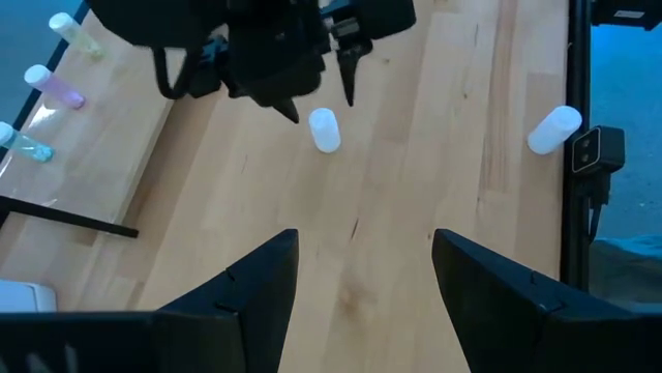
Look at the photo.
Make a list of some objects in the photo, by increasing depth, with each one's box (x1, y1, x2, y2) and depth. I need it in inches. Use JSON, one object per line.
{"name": "clear vial with white cap", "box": [528, 106, 582, 154], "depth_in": 14.3}
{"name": "white plastic box", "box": [0, 280, 57, 313], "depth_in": 14.8}
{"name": "white plastic bottle", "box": [308, 108, 341, 153], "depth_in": 15.3}
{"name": "pink vial", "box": [24, 64, 86, 109], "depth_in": 15.8}
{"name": "clear vial with white cap", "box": [0, 121, 55, 163], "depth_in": 15.9}
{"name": "clear vial with white cap", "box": [49, 12, 103, 58], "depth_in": 16.8}
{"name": "wooden shelf", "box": [0, 12, 172, 223], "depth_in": 17.1}

